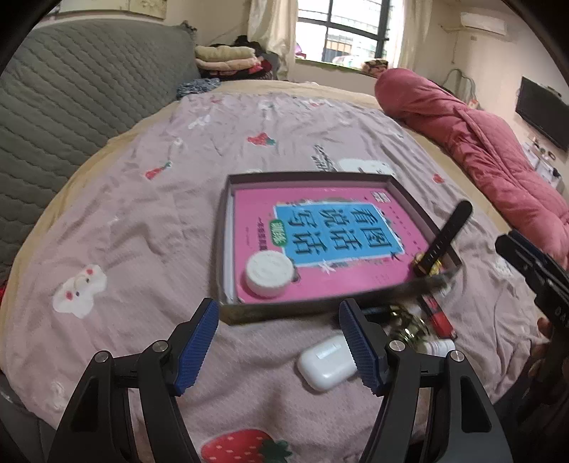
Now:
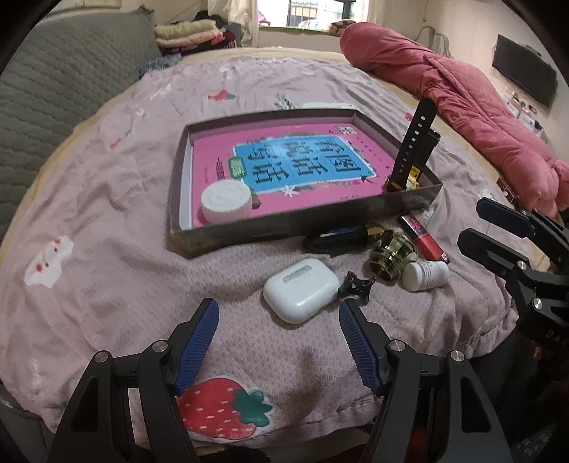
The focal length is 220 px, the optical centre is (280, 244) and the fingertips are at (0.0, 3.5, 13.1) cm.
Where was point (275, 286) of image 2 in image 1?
[308, 360]
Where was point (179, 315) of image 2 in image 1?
[224, 378]
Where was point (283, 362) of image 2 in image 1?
[307, 420]
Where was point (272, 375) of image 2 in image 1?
[297, 430]
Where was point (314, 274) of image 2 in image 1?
[342, 352]
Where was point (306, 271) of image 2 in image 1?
[335, 348]
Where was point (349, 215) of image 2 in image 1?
[376, 296]
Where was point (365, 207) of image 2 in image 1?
[391, 290]
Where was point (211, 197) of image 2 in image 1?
[256, 269]
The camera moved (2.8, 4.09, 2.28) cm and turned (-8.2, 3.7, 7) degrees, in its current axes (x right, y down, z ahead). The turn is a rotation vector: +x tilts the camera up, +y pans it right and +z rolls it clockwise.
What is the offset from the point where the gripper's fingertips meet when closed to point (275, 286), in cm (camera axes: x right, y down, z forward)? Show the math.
Same point in image 1: (308, 360)
Lens distortion: too large to triangulate
Estimated depth ≈ 16.1 cm
Right of the camera = (x - centre x) · depth / focal length = (275 - 280) · 16.1 / 220 = -0.4 cm
Down from the camera = (y - centre y) · depth / focal length = (286 - 244) · 16.1 / 220 = 3.1 cm
Offset = (right, down, depth) - fingertips = (-0.4, 3.1, 16.1) - (0.0, 3.5, 13.1) = (-0.4, -0.4, 3.0) cm
If I closed now, would that point be between the fingertips? no
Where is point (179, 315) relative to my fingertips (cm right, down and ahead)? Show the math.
Same point in image 1: (224, 378)
Lens distortion: too large to triangulate
Estimated depth ≈ 14.8 cm
Right of the camera ≈ -7.7 cm
Down from the camera ≈ 5.4 cm
Offset = (right, down, depth) - fingertips = (-7.7, 5.4, 14.8) - (0.0, 3.5, 13.1) = (-7.7, 1.9, 1.7) cm
If I closed now, would that point be between the fingertips? no
